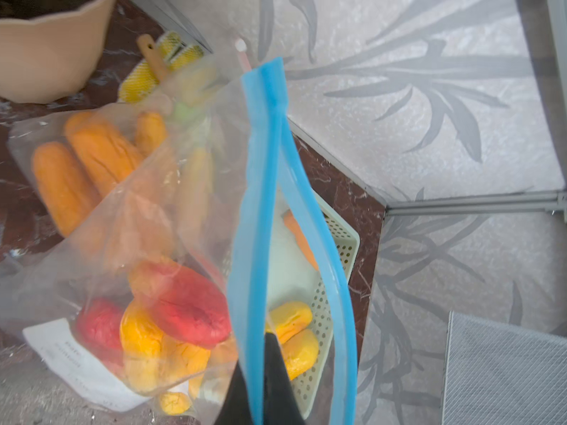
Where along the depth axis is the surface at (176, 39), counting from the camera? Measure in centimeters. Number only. 36.8
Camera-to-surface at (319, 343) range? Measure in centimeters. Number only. 46.5
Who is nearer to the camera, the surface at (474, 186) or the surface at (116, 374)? surface at (116, 374)
